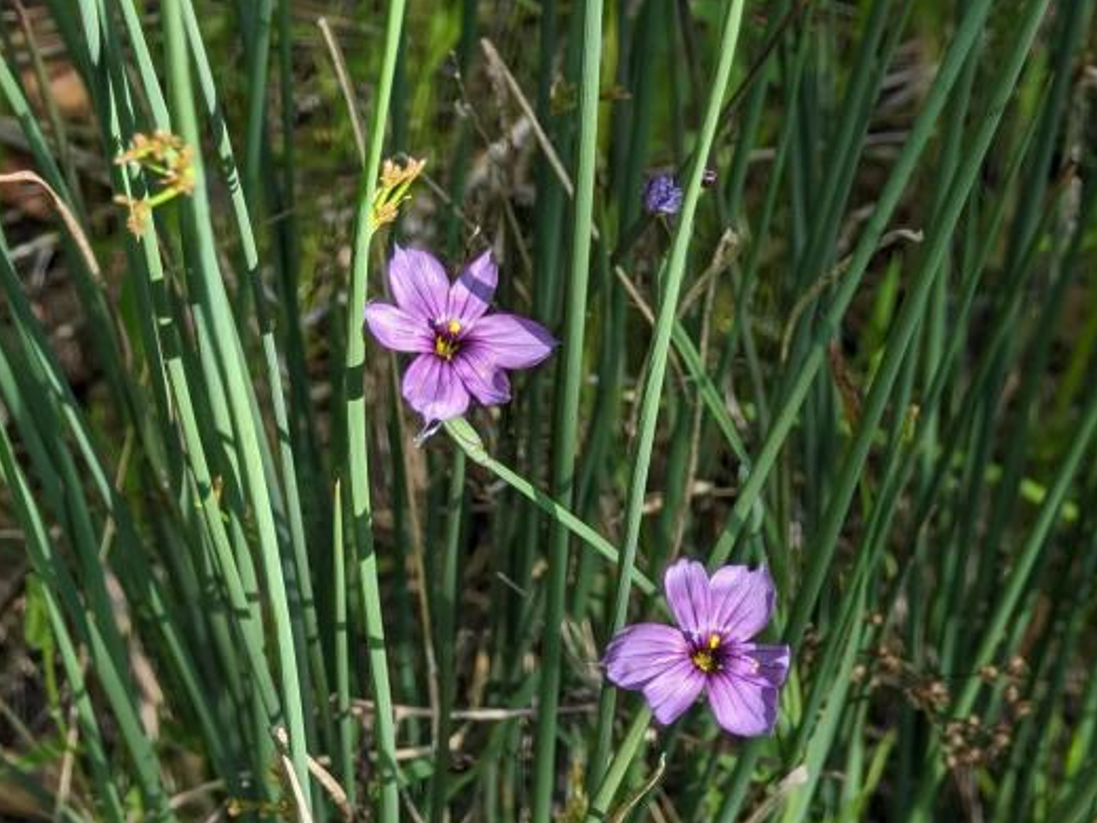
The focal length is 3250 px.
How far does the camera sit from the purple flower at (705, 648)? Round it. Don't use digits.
forty-seven centimetres
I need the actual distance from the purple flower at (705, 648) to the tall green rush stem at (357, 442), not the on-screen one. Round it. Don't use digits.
six centimetres
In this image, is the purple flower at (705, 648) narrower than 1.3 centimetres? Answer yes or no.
no
